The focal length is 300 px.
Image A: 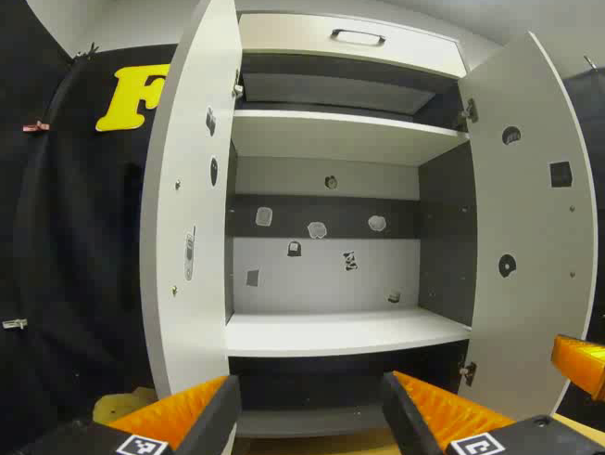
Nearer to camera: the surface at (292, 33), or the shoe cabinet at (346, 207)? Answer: The surface at (292, 33)
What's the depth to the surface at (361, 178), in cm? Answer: 76.3 cm
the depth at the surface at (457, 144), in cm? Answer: 56.7 cm
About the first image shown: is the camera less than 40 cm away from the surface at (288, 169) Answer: No
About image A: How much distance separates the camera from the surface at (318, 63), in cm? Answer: 53.2 cm
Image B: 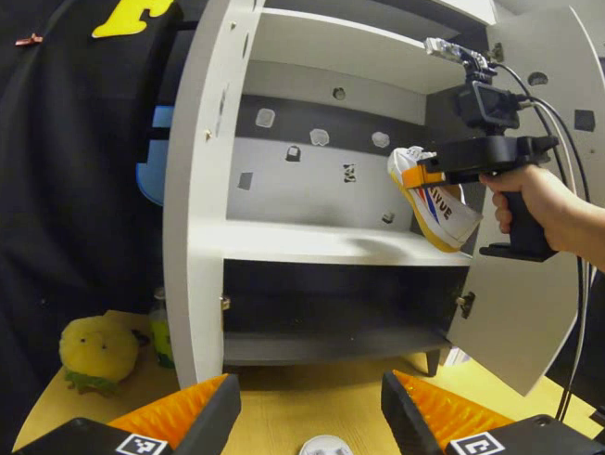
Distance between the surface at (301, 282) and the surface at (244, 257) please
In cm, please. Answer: 32.7 cm
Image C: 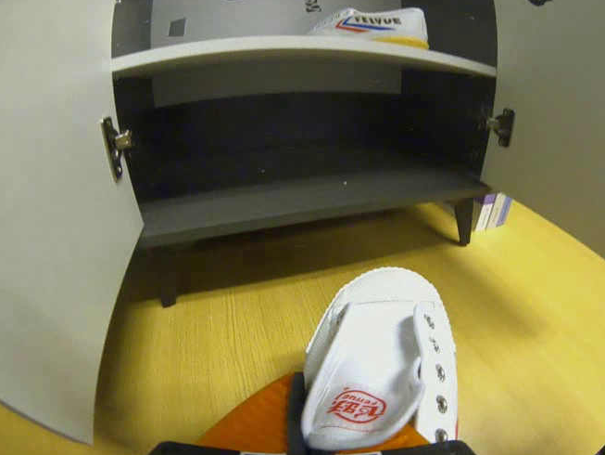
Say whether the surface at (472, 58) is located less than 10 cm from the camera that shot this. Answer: No
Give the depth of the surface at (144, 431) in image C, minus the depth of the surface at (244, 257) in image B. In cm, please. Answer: -23.3 cm
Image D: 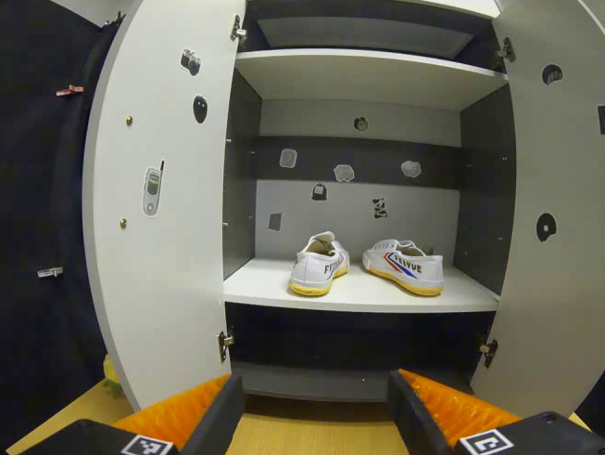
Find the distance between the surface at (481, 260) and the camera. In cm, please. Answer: 51.4 cm
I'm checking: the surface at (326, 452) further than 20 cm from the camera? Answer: Yes
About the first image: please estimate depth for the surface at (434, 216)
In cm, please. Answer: 68.6 cm
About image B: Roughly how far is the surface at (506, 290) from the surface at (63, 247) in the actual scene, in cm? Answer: 108.5 cm
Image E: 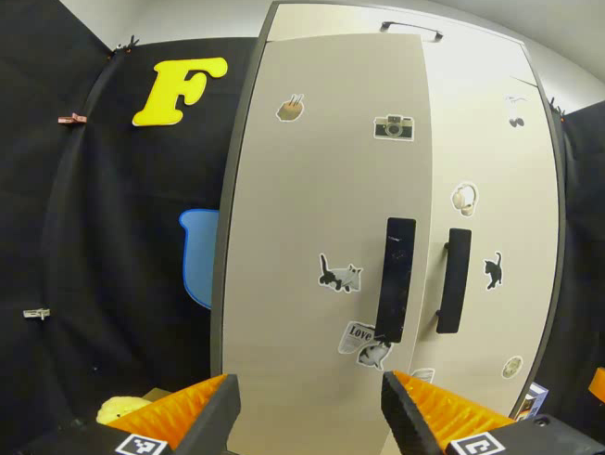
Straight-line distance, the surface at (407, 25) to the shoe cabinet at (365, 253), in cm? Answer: 48.9 cm
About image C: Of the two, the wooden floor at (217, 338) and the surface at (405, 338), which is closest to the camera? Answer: The surface at (405, 338)
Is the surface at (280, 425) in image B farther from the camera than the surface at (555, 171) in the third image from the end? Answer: Yes
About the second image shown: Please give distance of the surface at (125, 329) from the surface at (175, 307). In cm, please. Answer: 48.9 cm
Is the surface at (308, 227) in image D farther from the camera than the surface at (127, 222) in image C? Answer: Yes
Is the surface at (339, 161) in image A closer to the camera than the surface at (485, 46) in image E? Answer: No
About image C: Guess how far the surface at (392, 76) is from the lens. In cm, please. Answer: 50.6 cm
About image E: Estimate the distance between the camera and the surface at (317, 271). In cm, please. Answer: 31.7 cm
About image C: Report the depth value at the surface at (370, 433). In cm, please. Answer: 7.8 cm
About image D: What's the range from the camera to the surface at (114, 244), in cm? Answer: 20.5 cm
